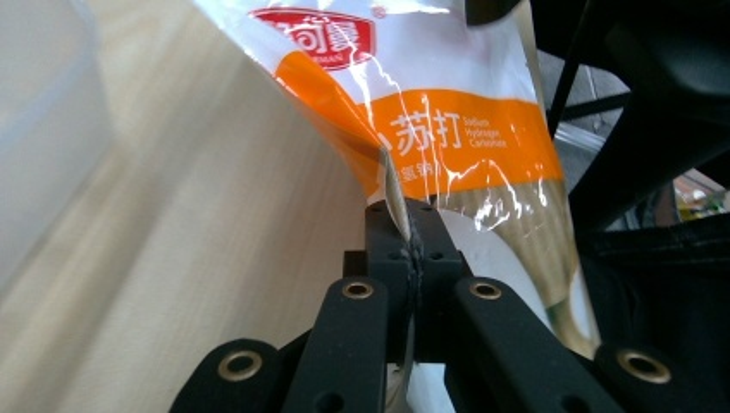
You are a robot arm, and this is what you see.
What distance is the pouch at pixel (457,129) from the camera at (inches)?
4.6 in from the camera.
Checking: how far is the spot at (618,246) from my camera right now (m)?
Estimated at 0.313 m.
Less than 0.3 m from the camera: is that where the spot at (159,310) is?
yes
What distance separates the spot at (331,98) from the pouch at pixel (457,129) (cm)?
Just about 4.5 cm.
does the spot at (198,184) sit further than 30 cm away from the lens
no
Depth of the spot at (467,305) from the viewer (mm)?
Its depth is about 68 mm.
